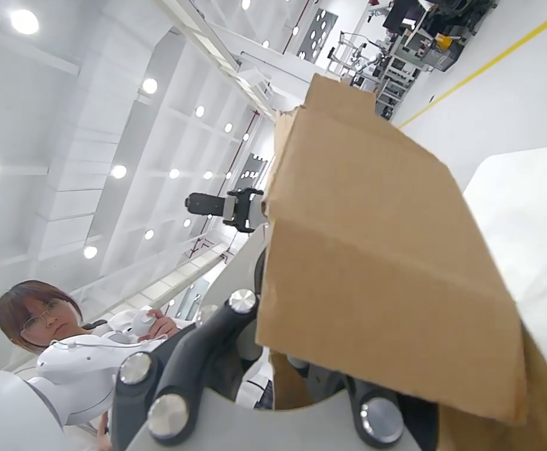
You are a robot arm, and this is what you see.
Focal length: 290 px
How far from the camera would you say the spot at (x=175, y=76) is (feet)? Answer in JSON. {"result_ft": 14.5}
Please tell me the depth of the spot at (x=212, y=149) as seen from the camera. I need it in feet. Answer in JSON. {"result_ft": 20.0}
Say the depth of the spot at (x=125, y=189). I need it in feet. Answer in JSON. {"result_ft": 14.9}
